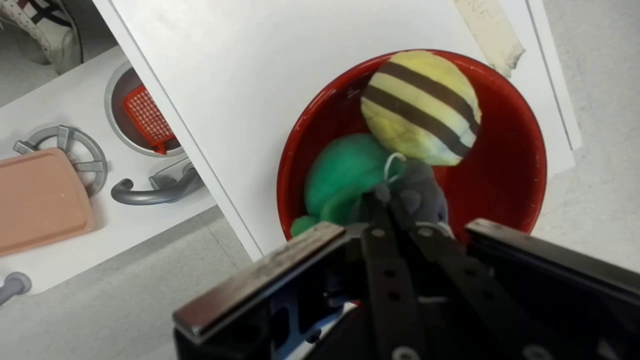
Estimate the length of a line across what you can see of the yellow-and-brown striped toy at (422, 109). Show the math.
Physical size ≈ 4.9 cm
Edges: (403, 154), (444, 58)
Apparent size = √((444 - 403)² + (154 - 58)²) = 104 px
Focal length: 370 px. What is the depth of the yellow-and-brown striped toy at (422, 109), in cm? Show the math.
Depth = focal length · physical size / apparent size = 370 · 4.9 / 104 = 17.4 cm
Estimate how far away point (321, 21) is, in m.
0.237
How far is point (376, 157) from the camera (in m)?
0.205
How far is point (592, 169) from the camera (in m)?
1.158
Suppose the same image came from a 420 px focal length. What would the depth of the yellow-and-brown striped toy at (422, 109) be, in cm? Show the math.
Depth = focal length · physical size / apparent size = 420 · 4.9 / 104 = 19.8 cm
